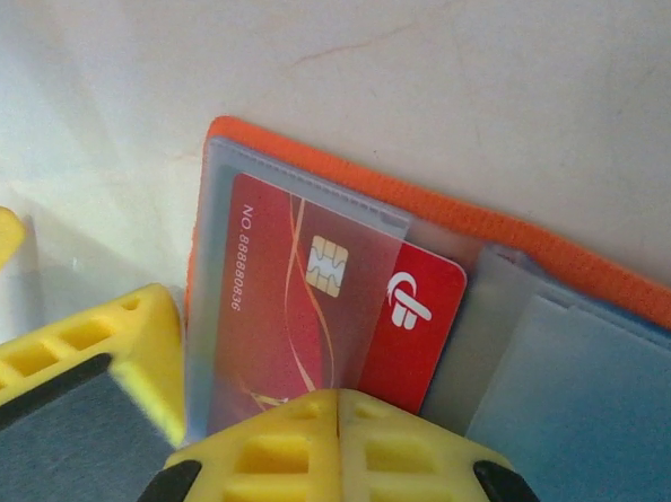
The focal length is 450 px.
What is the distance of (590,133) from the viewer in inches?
2.58

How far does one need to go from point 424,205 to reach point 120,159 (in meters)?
0.099

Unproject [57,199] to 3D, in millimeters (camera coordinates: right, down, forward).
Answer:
(-103, -19, 163)

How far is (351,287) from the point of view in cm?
9.1

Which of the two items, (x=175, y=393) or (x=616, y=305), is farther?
(x=175, y=393)

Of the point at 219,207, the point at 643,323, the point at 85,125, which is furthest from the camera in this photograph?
the point at 85,125

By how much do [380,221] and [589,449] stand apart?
0.169 ft

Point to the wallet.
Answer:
(424,203)

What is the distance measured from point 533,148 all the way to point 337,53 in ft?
0.134

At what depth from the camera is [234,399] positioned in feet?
0.402

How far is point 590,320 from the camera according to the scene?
6.6 centimetres

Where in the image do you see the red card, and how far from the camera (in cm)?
[311,320], 9.9 cm

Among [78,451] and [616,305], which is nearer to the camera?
[616,305]

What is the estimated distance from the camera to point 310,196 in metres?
0.092

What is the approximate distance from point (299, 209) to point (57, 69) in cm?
10.8

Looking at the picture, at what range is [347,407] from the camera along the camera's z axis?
8.1cm

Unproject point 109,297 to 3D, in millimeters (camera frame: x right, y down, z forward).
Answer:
(-82, 17, 159)

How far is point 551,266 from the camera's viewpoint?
7.0 centimetres

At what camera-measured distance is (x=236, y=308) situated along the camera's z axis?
0.113 metres
